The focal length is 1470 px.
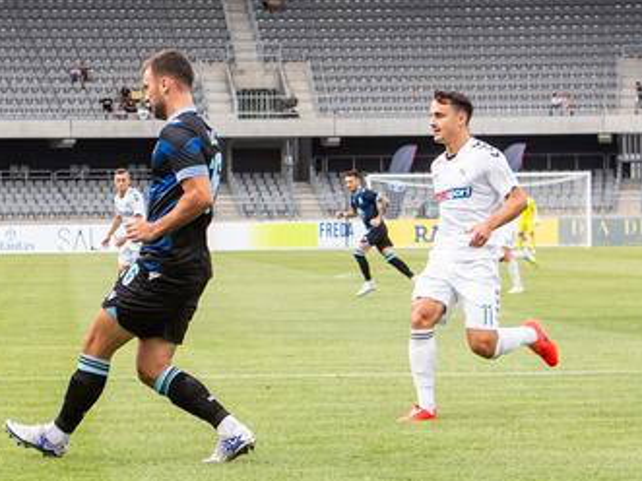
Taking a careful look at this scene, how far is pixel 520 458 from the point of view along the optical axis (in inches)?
339

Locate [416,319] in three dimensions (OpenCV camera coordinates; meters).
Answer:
(0.66, 0.55, 10.48)

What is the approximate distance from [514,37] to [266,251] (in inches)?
828

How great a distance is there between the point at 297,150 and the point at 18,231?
690 inches

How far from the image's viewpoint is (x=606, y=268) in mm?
36658

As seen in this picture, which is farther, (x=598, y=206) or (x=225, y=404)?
(x=598, y=206)

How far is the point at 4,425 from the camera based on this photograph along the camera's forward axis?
9.69 metres

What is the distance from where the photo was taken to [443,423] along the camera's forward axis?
10108 millimetres

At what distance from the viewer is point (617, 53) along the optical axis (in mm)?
68763

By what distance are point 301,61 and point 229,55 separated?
10.8 ft

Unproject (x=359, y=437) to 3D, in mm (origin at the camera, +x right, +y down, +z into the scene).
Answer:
(239, 1244, 9442)

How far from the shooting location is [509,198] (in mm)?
10651

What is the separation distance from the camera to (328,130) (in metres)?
64.6

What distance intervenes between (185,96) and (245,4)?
6202 centimetres

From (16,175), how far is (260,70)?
12156 millimetres

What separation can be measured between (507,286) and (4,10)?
42.3 meters

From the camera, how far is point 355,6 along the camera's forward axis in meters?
70.0

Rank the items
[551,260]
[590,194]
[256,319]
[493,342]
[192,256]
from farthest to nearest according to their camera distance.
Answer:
[590,194] > [551,260] > [256,319] > [493,342] > [192,256]

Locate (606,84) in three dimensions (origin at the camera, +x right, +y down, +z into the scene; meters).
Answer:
(12.69, -7.01, 67.65)

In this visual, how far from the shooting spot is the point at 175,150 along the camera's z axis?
7.88 meters

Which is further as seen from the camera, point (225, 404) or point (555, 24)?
point (555, 24)

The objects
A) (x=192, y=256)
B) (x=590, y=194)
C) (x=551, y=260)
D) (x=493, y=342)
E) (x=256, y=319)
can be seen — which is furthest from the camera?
(x=590, y=194)

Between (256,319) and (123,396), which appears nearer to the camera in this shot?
(123,396)
